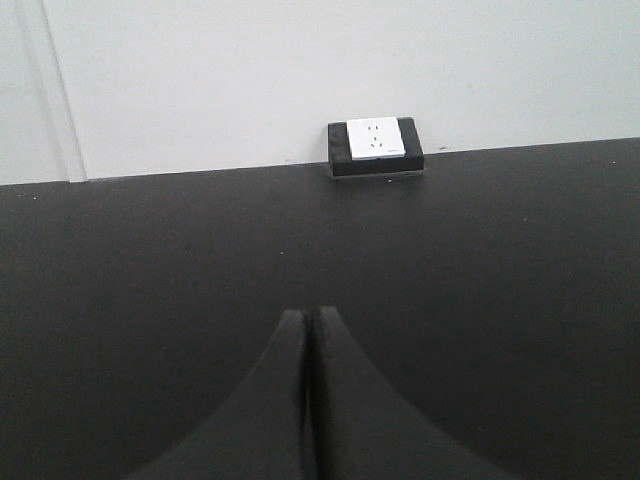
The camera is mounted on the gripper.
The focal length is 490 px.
1. depth of point <433, 232>
(Unit: millimeters) Digits only.
578
2. depth of point <40, 431>
(Unit: millimeters) Digits only.
335
3. depth of point <454, 110>
(Unit: millimeters) Digits only.
836
4. depth of point <297, 269>
(Unit: millimeters) Digits only.
518
5. depth of point <126, 115>
(Unit: millimeters) Digits only.
815
